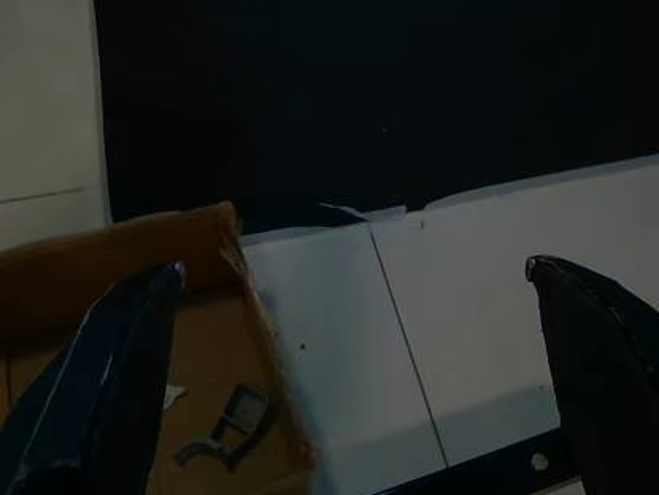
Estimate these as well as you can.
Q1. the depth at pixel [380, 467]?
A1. It's about 75.6 centimeters away.

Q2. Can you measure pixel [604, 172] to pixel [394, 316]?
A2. Estimated: 40.6 centimeters.

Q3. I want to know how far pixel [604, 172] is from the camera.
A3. Maybe 97.5 centimeters.

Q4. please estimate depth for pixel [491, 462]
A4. Depth: 64.4 centimeters.

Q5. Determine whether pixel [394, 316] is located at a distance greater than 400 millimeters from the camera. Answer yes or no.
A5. yes

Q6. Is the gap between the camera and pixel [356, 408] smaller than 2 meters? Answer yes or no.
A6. yes

